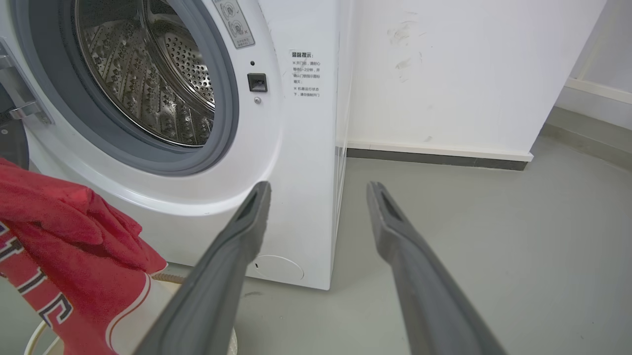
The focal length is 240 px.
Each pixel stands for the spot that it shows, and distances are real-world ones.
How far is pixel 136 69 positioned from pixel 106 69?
0.084 meters

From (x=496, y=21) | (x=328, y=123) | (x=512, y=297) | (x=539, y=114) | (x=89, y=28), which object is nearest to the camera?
(x=328, y=123)

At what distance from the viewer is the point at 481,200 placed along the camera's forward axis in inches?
31.05

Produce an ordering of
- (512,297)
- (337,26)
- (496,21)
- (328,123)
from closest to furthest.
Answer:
(337,26) → (328,123) → (512,297) → (496,21)

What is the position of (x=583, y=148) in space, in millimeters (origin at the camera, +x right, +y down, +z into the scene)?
(1143, -111, 975)

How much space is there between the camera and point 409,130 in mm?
900

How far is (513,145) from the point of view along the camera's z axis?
2.780 feet

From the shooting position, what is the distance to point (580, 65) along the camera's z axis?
939mm

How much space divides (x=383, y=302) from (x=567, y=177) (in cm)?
87.5

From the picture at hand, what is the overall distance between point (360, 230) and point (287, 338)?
1.124 feet

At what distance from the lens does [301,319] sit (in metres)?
0.531

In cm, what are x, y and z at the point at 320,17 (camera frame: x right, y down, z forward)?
(0.6, -14.9, 22.8)

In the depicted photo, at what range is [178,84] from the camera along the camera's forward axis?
2.388 ft

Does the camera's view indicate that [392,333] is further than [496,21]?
No

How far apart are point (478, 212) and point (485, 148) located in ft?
0.902

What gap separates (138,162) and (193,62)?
0.409 metres

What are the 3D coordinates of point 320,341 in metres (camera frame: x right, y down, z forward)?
(0.012, 0.345, 0.495)

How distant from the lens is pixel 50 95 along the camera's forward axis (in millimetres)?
371

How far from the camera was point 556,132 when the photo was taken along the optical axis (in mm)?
1034

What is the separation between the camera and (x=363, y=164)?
3.210 ft

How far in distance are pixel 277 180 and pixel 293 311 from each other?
351mm

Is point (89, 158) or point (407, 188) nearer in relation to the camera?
point (89, 158)

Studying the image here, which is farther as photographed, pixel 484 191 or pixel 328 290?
pixel 484 191
